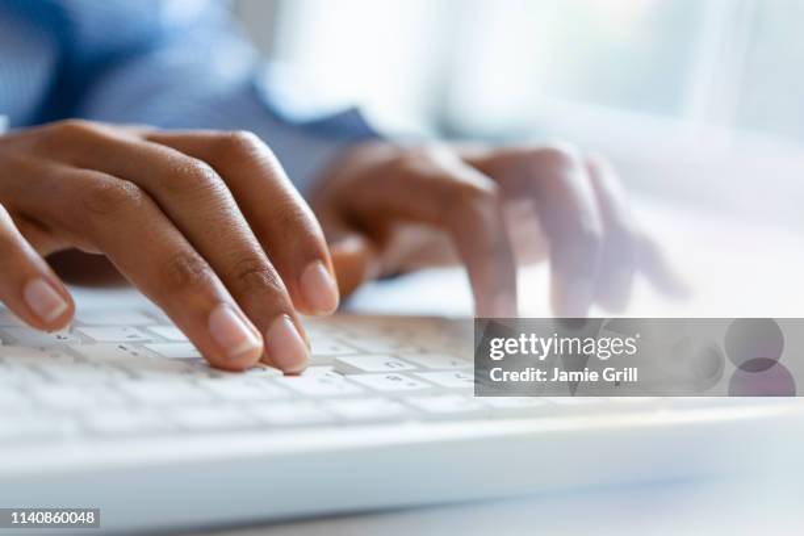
The actual distance between the keyboard keycap at pixel (75,397) and the spot at (217,251) is close to 2.9in.
Measured in 3D, the distance from the spot at (572,436) to the spot at (740,386) is 2.5in.
Relative to the camera, the spot at (217,251) sits at a depth of 13.5in.
The keyboard keycap at pixel (75,397) lies at roughly 10.9in from the camera.
The spot at (740,386) lies at roughly 13.8in from the camera.
